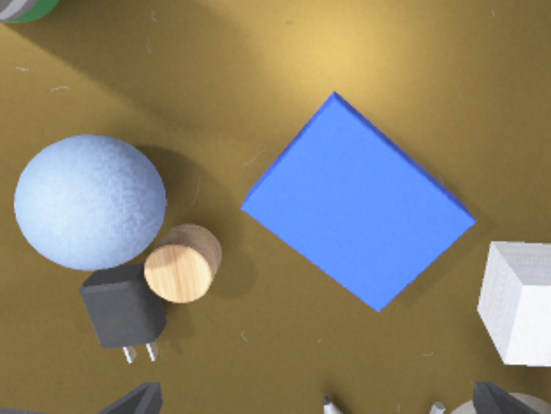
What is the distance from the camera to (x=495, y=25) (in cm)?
18.2

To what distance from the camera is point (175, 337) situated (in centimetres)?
26.2

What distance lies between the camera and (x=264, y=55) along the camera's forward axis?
0.651 feet

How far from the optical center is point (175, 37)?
0.20 m

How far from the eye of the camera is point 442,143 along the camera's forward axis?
0.20 metres

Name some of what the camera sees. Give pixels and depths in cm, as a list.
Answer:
- box (356, 205): 19.5 cm
- cube (546, 305): 18.3 cm
- cylinder (183, 263): 21.5 cm
- ball (90, 201): 17.6 cm
- plug (124, 309): 23.1 cm

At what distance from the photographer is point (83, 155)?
0.18m

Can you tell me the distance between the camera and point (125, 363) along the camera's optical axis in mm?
273

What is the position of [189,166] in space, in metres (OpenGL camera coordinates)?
(-0.040, 0.019, -0.222)

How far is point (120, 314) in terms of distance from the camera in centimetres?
23.2
